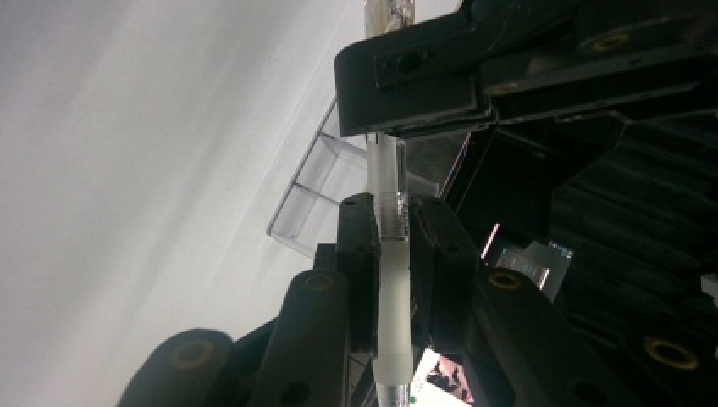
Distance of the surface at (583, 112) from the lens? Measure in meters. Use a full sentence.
The range from the camera to the surface at (583, 112) is 0.100 m.
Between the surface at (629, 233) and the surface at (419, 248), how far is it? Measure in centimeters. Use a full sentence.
The Euclidean distance from the surface at (419, 248) to the surface at (629, 233) measures 335.2 cm.
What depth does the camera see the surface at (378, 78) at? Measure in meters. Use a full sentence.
The distance between the lens and the surface at (378, 78) is 0.076 m.
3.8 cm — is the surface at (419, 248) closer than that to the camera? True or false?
False
